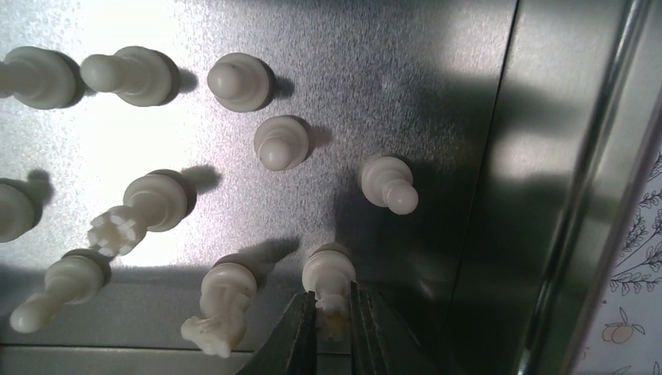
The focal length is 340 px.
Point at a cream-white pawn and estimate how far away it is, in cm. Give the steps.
Pixel: (129, 73)
Endpoints: (88, 57), (171, 88)
Apparent size = sqrt((171 - 88)^2 + (88 - 57)^2) = 89 px
Actual size: about 2.2 cm
Distance = focal length * actual size / apparent size = 340 * 2.2 / 89 = 8.4 cm
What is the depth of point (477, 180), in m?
0.110
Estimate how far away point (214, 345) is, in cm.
8.6
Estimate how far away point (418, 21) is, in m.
0.096
